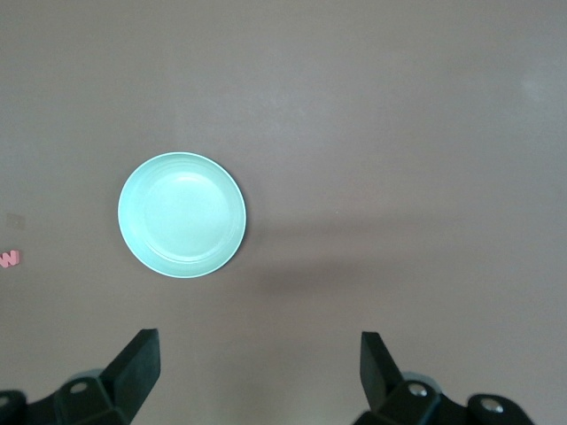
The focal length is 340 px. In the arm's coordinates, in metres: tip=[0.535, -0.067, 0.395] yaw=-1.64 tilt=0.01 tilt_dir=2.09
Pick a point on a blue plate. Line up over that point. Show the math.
Blue plate: pixel (182, 210)
Going straight down, the gripper lands at: (279, 220)
Offset right in the picture ≈ -0.155 m
Offset up in the picture ≈ 0.020 m
Picture right, in the arm's axes = (cos(yaw), sin(yaw)) = (cos(-1.64), sin(-1.64)) = (-0.069, -0.998)
Picture up, in the arm's axes = (-sin(yaw), cos(yaw)) = (0.998, -0.069)
Move = offset right × picture right + offset up × picture up = -0.155 × (-0.069, -0.998) + 0.020 × (0.998, -0.069) = (0.031, 0.153) m
Target = tip + move = (0.535, -0.067) + (0.031, 0.153) = (0.566, 0.086) m
Length of the move = √(0.031² + 0.153²) = 0.156 m
Already lined up (within 0.02 m)? 0.156 ≥ 0.02, so no
